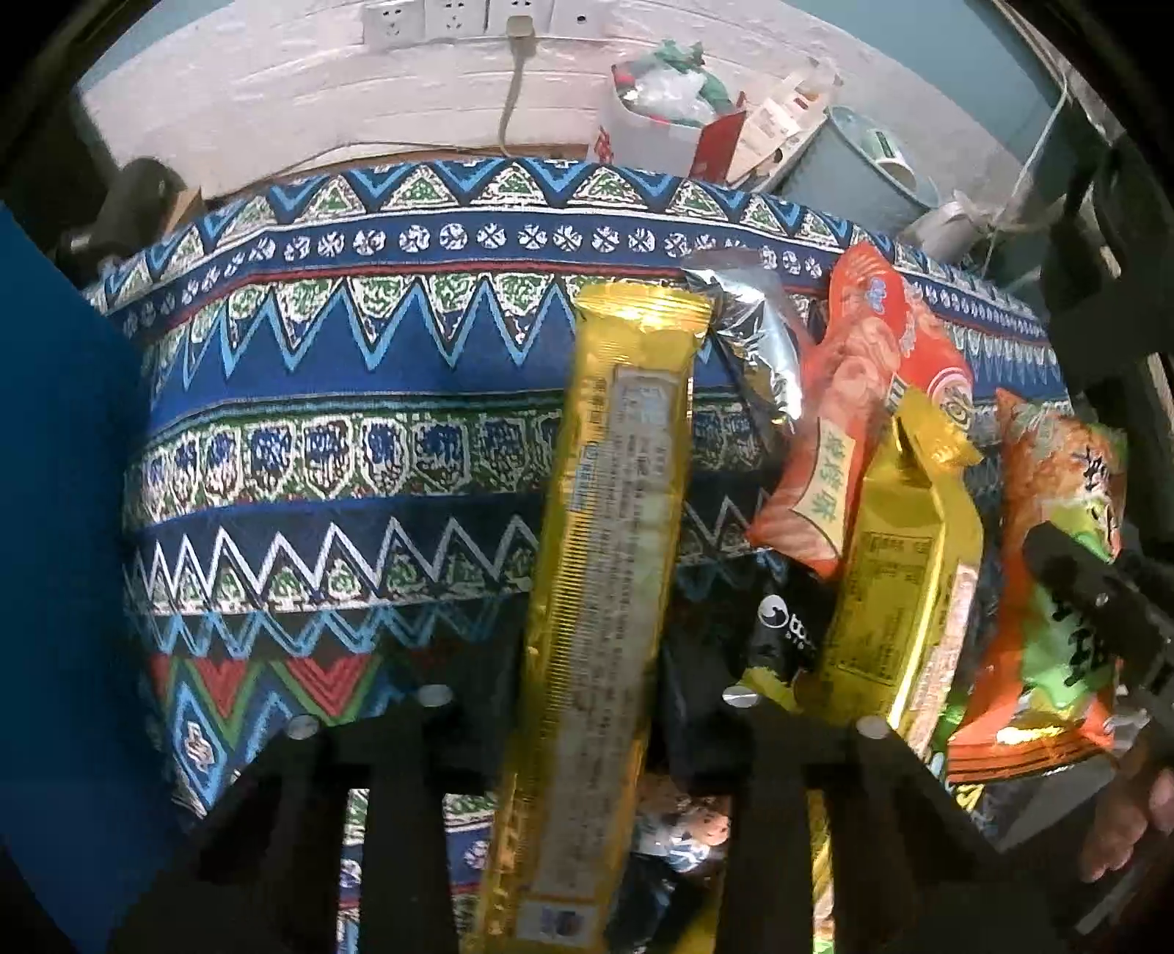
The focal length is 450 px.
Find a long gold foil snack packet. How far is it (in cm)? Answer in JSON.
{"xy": [564, 820], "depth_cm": 7.9}
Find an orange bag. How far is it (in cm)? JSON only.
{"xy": [882, 343], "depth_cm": 12.5}
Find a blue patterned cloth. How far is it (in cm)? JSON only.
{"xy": [356, 346], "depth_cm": 12.3}
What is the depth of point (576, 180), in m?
0.14
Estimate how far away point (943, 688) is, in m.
0.08
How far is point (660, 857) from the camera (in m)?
0.10
